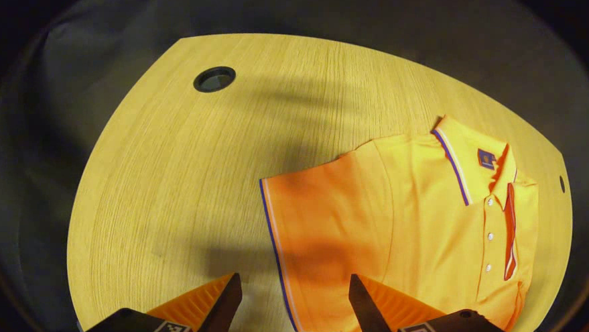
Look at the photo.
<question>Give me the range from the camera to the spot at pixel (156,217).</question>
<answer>17.2 centimeters</answer>
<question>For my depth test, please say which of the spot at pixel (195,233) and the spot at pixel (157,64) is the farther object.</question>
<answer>the spot at pixel (157,64)</answer>
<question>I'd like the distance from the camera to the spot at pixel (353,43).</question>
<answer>28.5 centimeters</answer>
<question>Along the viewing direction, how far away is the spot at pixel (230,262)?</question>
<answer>16.1 centimeters</answer>
